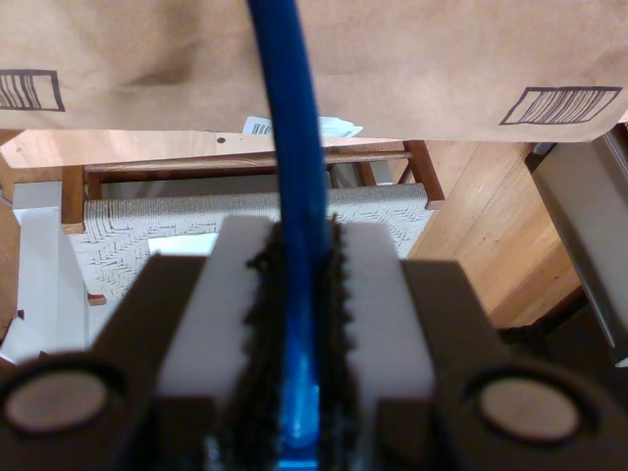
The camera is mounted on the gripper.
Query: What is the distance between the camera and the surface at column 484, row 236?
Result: About 2.58 m.
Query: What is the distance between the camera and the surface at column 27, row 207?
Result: About 1.74 m.
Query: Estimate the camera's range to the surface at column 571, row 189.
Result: About 2.02 m.
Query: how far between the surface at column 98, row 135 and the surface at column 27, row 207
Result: About 1.40 m.
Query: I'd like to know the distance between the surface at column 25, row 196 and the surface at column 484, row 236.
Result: About 1.77 m.
